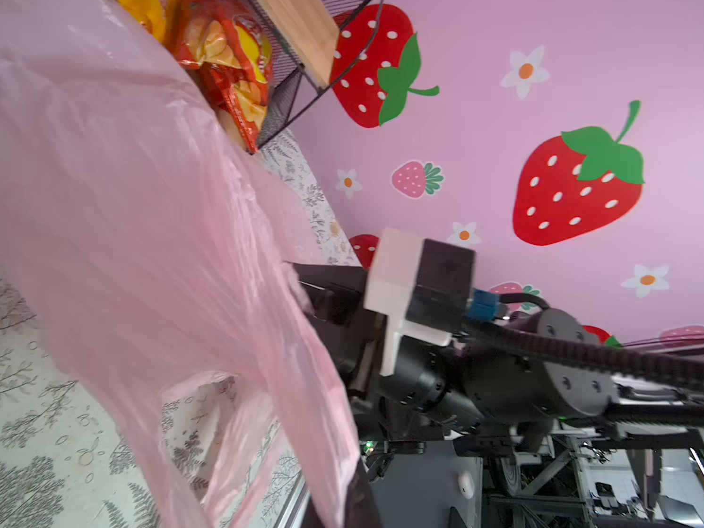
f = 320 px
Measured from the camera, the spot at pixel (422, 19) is 505 mm away.
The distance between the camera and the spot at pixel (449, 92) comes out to 532 mm.
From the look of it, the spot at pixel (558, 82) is 478 mm from the camera.
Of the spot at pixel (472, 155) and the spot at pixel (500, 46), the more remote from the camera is the spot at pixel (472, 155).
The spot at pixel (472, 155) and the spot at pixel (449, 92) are 103 mm apart.
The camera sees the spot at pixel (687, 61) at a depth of 425 mm.
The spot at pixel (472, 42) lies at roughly 495 mm from the camera.
